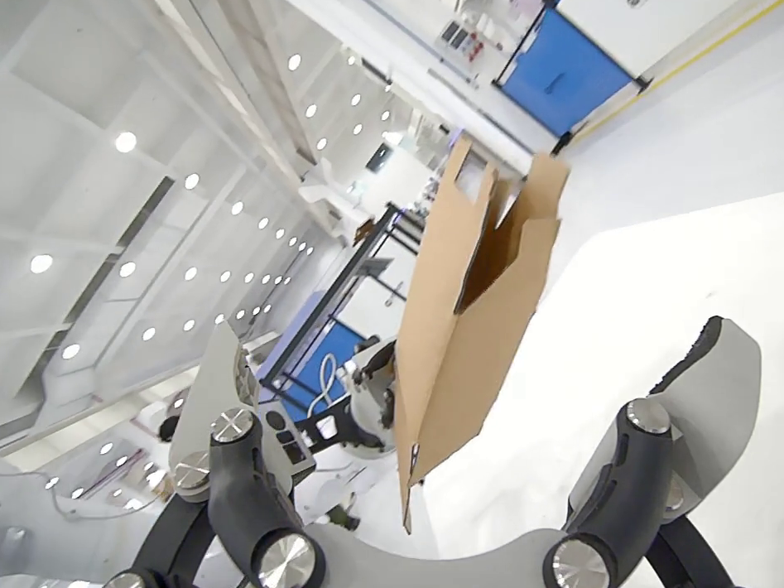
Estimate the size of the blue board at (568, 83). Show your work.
Real size ~ 80.2 cm
Edges: (526, 49), (596, 107)
Apparent size = sqrt((596 - 526)**2 + (107 - 49)**2) = 91 px
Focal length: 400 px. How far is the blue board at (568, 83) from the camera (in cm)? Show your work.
Depth = focal length * real size / apparent size = 400 * 80.2 / 91 = 352.5 cm
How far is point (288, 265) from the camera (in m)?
6.201
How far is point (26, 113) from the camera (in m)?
2.551
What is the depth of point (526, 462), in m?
0.513
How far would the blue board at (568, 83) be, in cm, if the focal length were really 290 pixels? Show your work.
Depth = focal length * real size / apparent size = 290 * 80.2 / 91 = 255.6 cm
